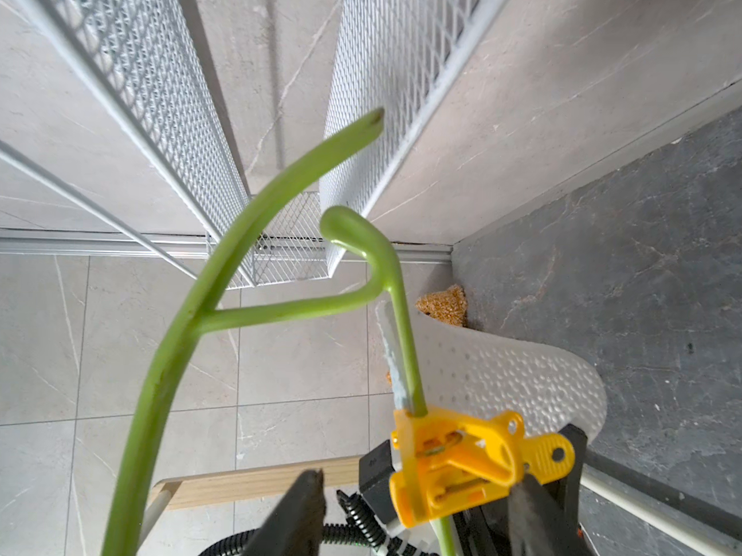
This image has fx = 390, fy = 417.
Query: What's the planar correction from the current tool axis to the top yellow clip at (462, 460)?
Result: It's 0.013m to the right and 0.021m down.
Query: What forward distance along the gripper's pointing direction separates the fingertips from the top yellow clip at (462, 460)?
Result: The top yellow clip at (462, 460): 0.024m.
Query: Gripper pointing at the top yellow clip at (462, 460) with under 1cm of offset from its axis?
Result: no
